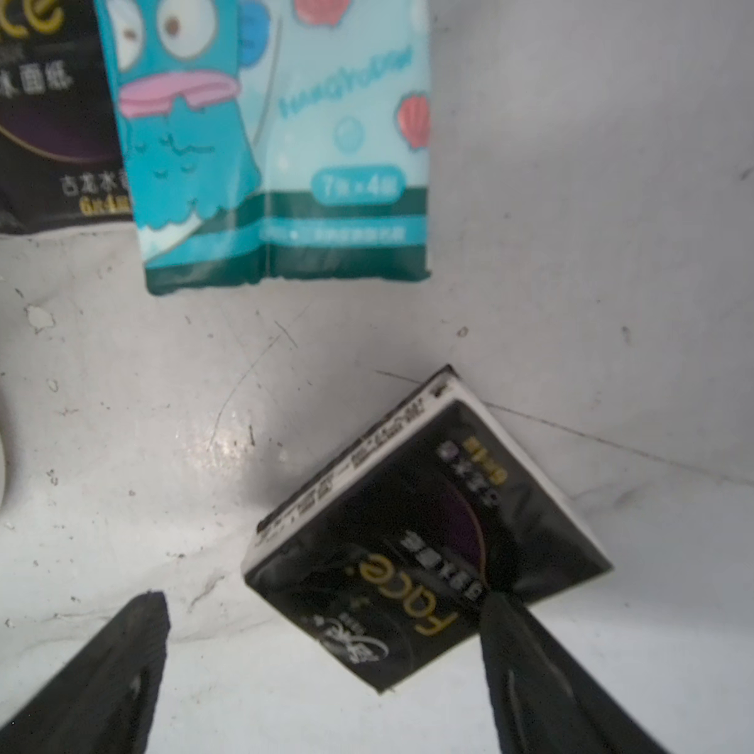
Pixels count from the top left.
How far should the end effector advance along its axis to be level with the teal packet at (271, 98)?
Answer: 1.2 cm.
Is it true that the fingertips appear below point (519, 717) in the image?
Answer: No.
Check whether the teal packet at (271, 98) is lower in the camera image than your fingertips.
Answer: No.
